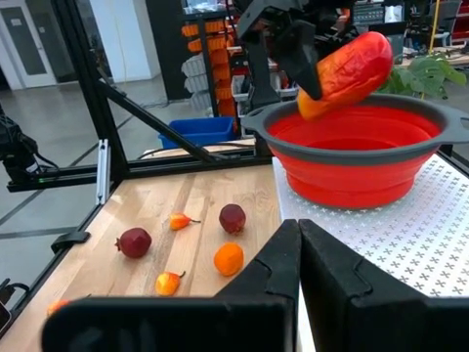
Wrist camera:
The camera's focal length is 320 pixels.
in this photo, which way does the dark red fruit near <134, 241> have to slide to end up at the bowl near <354, 154>: right or left? right
Is the dark red fruit near <134, 241> narrower than a width of 19 millimetres? no
In the image, should the dark red fruit near <134, 241> move up or down to reach the bowl near <354, 154>? up
How does the dark red fruit near <134, 241> compare with the bowl near <354, 154> in distance from the camera? Answer farther or closer. farther
